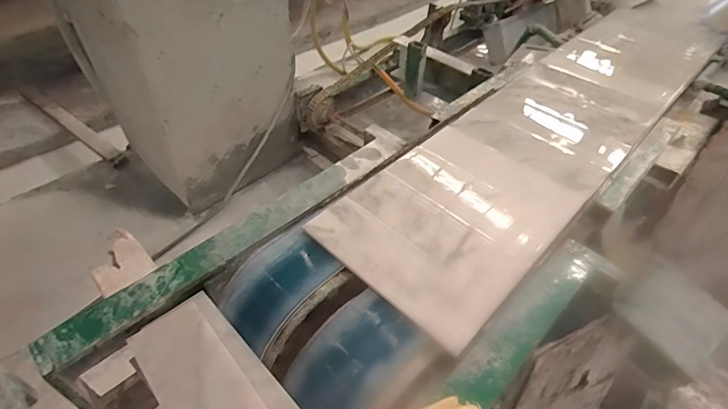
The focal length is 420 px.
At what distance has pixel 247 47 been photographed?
1413 millimetres

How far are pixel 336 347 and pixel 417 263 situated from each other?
0.174 m

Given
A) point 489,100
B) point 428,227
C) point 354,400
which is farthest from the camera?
point 489,100

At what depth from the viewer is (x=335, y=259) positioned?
2.146 feet

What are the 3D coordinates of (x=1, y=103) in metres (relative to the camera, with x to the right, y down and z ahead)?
(-1.681, -0.467, 1.948)

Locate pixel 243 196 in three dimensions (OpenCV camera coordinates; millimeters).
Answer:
(-497, -34, 1738)

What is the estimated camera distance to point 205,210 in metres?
1.677

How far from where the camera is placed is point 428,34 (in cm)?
190.4

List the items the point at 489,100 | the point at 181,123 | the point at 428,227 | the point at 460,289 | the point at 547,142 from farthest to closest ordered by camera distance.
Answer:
the point at 181,123 → the point at 489,100 → the point at 547,142 → the point at 428,227 → the point at 460,289

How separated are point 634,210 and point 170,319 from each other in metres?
1.098

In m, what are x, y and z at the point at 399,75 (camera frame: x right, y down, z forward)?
(0.133, -0.492, 1.599)

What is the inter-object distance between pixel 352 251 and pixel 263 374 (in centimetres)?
21.3

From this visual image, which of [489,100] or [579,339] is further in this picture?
[489,100]

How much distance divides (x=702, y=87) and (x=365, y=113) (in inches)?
53.64

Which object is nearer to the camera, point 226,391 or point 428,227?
point 226,391

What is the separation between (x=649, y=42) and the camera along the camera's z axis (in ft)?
4.014

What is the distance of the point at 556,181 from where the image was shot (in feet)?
2.533

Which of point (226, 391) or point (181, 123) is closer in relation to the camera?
point (226, 391)

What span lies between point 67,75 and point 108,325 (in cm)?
222.7

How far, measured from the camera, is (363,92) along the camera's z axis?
6.770 ft

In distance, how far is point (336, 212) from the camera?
693mm

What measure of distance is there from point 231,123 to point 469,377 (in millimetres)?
1273

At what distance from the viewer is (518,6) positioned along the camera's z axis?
1.399 metres
